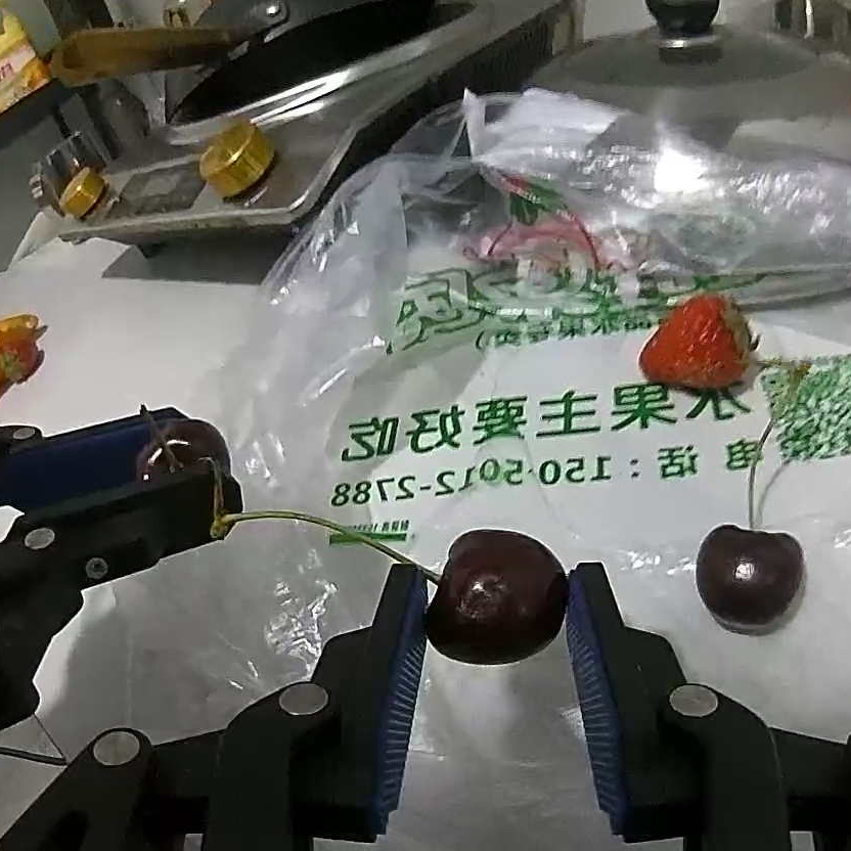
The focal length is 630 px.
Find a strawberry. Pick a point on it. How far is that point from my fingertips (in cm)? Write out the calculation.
Where the fingertips would meet: pixel (499, 587), depth ≈ 12.9 cm
Strawberry: pixel (698, 339), depth ≈ 20.1 cm
Ahead = object depth - fingertip depth = 20.1 - 12.9 = 7.2 cm
Right of the fingertips ≈ 6.7 cm
Down from the fingertips ≈ -6.2 cm
Distance = √(ahead² + right² + down²) = √(7.2² + 6.7² + (-6.2)²) = 11.6 cm
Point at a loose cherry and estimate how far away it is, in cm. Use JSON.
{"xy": [749, 576], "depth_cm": 14.3}
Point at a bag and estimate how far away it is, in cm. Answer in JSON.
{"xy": [605, 412], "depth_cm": 22.3}
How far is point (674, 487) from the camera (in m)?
0.194
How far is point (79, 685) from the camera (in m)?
0.191
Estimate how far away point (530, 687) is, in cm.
16.0
